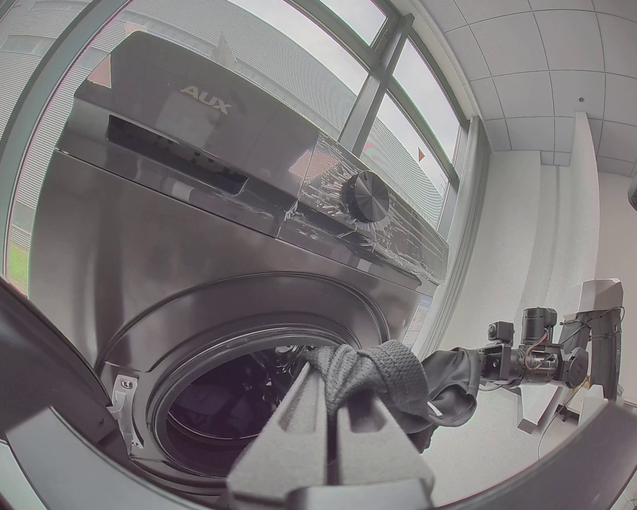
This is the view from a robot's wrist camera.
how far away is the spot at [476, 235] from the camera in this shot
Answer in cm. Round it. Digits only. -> 196
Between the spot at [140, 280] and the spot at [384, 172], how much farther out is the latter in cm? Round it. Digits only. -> 113
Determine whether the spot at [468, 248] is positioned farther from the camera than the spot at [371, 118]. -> Yes.
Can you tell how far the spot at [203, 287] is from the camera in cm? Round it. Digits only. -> 16
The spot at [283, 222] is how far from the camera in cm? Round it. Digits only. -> 18
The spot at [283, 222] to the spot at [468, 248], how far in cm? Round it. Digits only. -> 235
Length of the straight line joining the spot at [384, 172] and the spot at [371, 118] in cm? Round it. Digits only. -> 40
